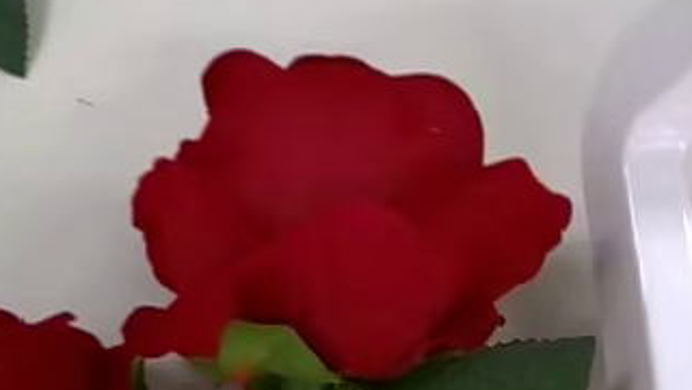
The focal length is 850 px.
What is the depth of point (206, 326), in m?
0.15
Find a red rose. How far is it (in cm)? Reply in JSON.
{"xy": [377, 226], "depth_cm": 14.7}
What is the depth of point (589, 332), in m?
0.20
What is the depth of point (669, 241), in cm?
16.6
